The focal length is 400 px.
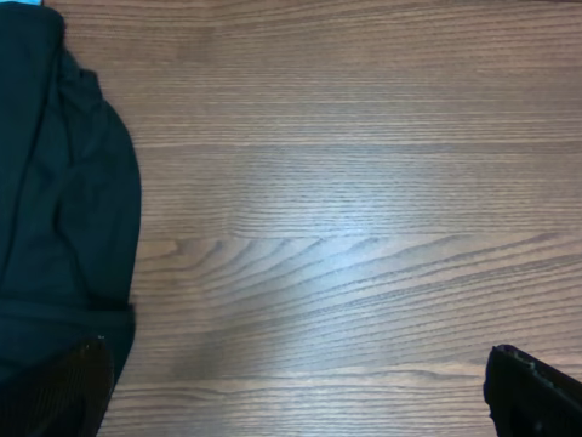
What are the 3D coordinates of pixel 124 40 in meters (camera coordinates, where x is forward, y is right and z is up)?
(0.379, -0.160, 0.170)

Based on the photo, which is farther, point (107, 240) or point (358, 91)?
point (358, 91)

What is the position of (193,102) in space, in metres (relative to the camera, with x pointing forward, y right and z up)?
(0.378, -0.093, 0.110)

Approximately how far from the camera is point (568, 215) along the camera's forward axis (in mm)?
395

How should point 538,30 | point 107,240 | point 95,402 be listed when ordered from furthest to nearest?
point 538,30
point 107,240
point 95,402

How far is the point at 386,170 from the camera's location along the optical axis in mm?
385

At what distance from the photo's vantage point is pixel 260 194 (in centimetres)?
37.2

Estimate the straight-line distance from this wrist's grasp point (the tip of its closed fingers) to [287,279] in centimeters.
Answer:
27.0

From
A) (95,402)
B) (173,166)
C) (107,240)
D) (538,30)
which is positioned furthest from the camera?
(538,30)

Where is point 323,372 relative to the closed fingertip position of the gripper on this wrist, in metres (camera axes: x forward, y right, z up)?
(0.261, 0.028, -0.105)

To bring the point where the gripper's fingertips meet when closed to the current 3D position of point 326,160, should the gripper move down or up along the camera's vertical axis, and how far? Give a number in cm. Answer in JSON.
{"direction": "up", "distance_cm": 9.0}

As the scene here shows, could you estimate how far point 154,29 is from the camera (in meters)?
0.383

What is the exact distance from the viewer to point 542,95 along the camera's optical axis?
1.345ft

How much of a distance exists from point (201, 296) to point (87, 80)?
0.723 ft

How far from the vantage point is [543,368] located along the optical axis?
0.252 ft

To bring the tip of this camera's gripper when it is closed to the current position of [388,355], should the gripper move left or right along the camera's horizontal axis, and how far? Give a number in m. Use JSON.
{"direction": "right", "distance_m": 0.089}

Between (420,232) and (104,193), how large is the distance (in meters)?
0.292

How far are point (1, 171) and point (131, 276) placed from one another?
0.432ft

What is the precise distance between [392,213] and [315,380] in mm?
171

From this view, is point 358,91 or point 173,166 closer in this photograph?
point 173,166

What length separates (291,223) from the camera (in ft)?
1.216

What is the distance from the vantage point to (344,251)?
0.372 metres

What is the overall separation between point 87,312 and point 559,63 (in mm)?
527

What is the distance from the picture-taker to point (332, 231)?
373 millimetres

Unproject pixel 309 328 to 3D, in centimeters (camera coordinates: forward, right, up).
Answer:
(36.0, 1.7, -10.0)

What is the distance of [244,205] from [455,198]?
208 mm

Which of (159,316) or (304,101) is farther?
(304,101)
